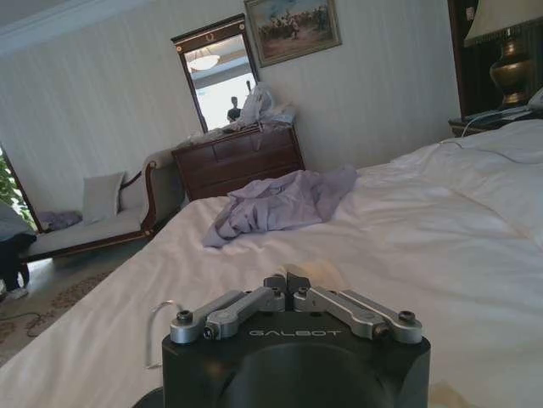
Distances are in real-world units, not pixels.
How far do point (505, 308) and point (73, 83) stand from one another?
12.822 ft

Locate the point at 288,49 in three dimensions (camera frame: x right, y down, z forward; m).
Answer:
(0.189, -1.431, 3.050)

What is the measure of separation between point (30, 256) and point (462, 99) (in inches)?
168.57

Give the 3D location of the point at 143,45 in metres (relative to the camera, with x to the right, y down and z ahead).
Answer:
(-1.179, -1.527, 3.160)

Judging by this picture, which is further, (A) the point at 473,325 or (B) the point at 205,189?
(B) the point at 205,189

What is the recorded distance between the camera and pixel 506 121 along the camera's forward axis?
63.81 inches

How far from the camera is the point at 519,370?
1.171 feet

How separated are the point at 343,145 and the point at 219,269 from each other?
268.0 cm

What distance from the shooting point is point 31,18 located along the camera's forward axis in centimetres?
317.2

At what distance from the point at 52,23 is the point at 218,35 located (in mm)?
1624

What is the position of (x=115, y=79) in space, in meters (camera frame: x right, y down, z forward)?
(-1.498, -1.246, 3.273)

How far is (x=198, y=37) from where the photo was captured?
3068 millimetres

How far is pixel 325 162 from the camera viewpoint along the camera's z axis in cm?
330.7

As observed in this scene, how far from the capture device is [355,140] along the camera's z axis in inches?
126.86

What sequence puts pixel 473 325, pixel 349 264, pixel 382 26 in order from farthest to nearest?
pixel 382 26 > pixel 349 264 > pixel 473 325

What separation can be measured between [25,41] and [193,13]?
5.571ft

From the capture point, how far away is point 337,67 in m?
3.056

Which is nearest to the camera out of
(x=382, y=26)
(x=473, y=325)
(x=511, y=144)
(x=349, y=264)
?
(x=473, y=325)

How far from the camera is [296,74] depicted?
3.108 meters

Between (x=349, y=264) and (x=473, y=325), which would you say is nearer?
(x=473, y=325)

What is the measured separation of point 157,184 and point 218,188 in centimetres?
53.2

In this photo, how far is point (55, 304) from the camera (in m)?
2.504
